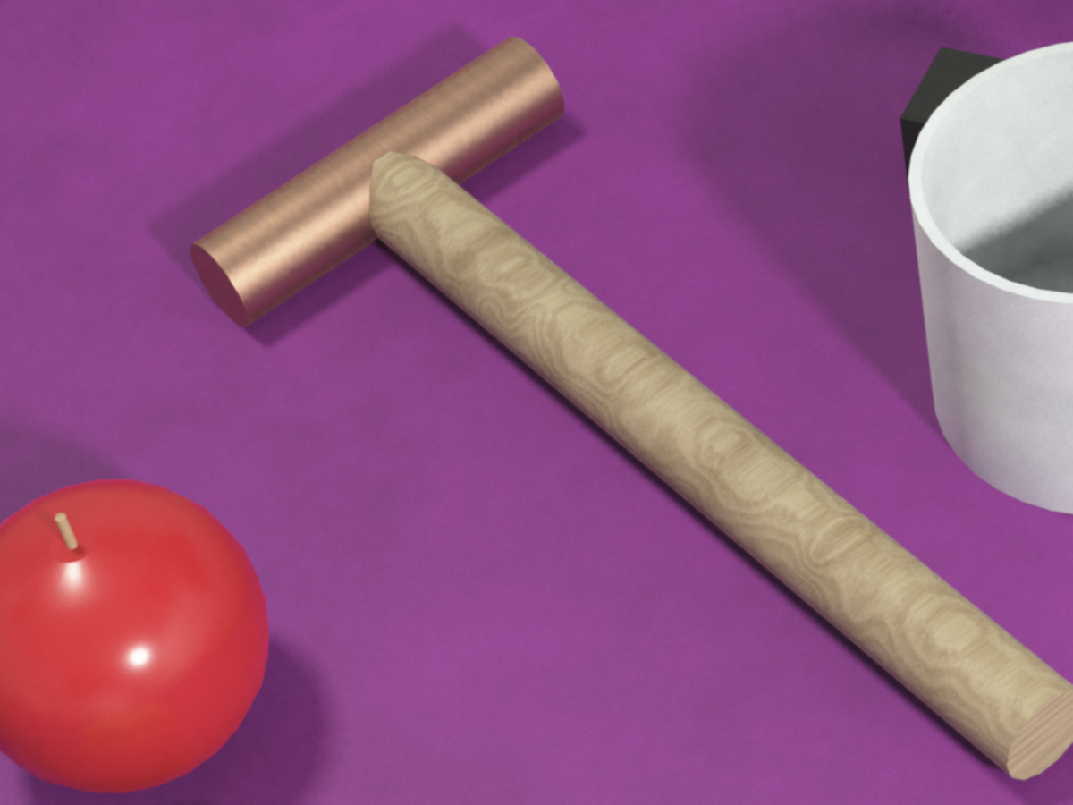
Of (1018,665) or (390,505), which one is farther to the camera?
(390,505)

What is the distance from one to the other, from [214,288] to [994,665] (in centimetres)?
25.8

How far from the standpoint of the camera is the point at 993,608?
2.563ft

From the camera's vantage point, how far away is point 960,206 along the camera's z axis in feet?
2.664

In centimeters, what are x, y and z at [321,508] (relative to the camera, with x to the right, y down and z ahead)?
(-5.6, 2.7, 83.8)

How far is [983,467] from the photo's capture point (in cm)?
80.4

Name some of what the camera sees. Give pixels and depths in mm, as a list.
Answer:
- hammer (629, 389): 815 mm

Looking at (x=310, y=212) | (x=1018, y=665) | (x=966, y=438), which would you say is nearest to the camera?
(x=1018, y=665)

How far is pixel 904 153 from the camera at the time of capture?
86.7 centimetres

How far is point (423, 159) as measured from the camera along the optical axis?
888 millimetres

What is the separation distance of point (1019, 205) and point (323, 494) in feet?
0.636

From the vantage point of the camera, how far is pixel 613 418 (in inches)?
32.20

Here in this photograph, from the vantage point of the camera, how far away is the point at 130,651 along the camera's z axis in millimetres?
740

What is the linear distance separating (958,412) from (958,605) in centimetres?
6.4

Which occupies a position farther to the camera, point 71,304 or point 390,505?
point 71,304

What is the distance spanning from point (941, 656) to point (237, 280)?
23.1 centimetres

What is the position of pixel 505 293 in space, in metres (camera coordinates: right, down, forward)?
(-0.008, -0.028, 0.845)

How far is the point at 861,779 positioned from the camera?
0.755 m
